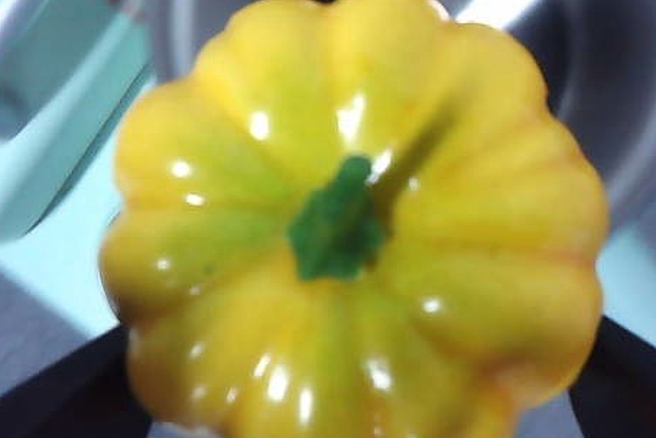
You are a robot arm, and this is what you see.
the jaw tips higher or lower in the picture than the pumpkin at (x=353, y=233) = Lower
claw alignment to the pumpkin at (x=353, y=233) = Left 0 centimetres, then up 3 centimetres
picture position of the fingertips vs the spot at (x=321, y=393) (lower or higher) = Higher
